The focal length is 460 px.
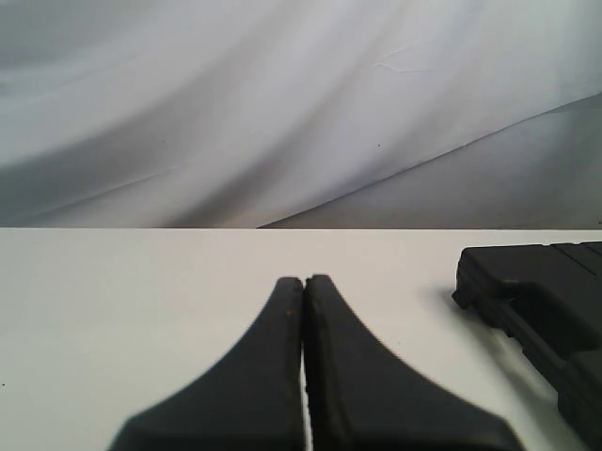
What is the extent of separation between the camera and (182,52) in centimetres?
86.8

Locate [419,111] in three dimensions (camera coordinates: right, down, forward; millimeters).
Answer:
(236, -184, 916)

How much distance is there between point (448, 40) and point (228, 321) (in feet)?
2.22

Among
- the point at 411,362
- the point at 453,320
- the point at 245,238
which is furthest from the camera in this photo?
the point at 245,238

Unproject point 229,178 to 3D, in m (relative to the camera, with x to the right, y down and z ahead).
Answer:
(-0.142, -0.055, 0.946)

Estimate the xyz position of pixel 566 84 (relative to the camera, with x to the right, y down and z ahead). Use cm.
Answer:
(51.4, -23.2, 90.0)

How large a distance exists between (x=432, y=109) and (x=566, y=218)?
1.301 ft

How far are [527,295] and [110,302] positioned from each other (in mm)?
447

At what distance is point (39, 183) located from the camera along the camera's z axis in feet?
3.07

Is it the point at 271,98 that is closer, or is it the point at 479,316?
the point at 479,316

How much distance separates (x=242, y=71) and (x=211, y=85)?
0.06m

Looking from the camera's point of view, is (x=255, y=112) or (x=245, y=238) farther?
(x=255, y=112)

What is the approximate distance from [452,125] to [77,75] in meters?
0.73

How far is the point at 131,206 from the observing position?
3.163ft

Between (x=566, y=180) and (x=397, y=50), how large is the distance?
0.45 m

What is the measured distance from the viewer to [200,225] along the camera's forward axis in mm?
984

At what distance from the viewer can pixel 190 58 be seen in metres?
0.87

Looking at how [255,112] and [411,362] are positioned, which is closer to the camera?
[411,362]

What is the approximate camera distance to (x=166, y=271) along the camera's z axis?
593 millimetres

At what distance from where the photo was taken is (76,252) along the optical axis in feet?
2.10

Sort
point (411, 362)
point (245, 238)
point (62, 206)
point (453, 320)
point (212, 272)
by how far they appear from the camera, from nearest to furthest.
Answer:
1. point (411, 362)
2. point (453, 320)
3. point (212, 272)
4. point (245, 238)
5. point (62, 206)

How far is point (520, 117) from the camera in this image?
3.033ft

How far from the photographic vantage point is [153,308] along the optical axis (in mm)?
517
